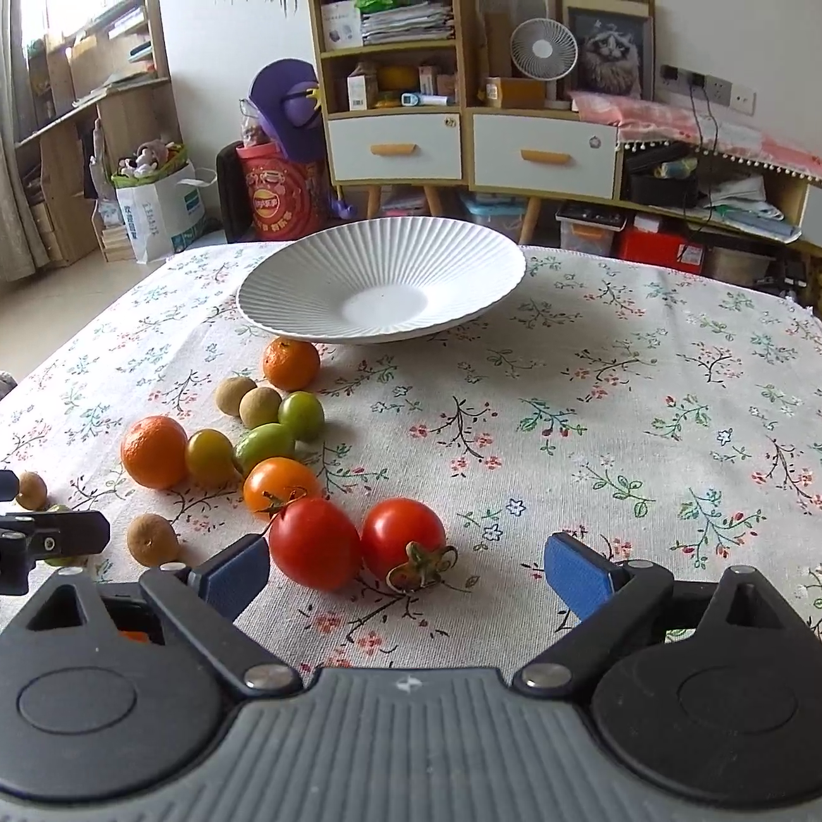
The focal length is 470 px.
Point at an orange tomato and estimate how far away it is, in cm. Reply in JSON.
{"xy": [278, 480], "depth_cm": 20.5}
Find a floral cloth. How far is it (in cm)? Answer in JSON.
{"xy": [689, 423], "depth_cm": 24.7}
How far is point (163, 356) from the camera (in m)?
0.347
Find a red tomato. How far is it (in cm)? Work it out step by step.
Pixel: (313, 540)
Opposite edges: (282, 510), (348, 581)
Apparent size = √((348 - 282)² + (581 - 510)²) = 97 px
True size ≈ 3.9 cm
Depth = focal length × true size / apparent size = 470 × 3.9 / 97 = 18.9 cm
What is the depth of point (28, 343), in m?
1.185
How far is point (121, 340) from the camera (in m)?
0.380
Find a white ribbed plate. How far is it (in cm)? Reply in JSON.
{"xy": [394, 278], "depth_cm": 37.8}
